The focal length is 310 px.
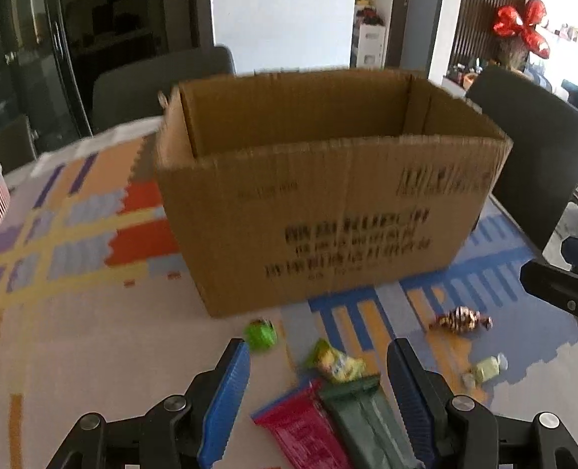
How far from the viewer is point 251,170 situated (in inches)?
5.97

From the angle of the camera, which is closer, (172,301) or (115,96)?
(172,301)

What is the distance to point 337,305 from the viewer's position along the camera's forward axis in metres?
0.26

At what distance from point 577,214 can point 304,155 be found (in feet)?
7.39

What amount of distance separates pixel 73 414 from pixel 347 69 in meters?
0.40

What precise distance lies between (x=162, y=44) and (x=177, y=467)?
170.5 centimetres

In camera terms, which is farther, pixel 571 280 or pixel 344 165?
pixel 344 165

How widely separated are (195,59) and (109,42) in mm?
2869

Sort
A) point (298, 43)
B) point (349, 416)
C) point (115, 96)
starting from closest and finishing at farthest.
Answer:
point (349, 416), point (115, 96), point (298, 43)

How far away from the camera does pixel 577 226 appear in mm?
1315

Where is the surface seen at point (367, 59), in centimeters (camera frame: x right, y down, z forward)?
(84.3, -205.9, 306.8)

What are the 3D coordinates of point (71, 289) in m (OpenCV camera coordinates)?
(-0.246, 0.053, 0.277)

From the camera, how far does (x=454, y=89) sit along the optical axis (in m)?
1.92

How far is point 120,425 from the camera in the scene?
0.07 meters

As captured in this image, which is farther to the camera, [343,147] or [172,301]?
[172,301]

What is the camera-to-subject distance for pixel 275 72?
24.9 cm

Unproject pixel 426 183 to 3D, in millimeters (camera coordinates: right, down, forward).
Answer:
(86, -34, 180)

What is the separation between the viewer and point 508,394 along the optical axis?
182mm

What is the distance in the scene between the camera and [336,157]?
0.15 metres

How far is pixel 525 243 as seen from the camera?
29.9cm

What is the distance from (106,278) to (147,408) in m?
0.15

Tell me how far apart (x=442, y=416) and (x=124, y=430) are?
0.289 ft

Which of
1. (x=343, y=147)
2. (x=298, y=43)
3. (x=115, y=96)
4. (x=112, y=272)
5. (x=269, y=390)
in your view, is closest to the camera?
(x=343, y=147)
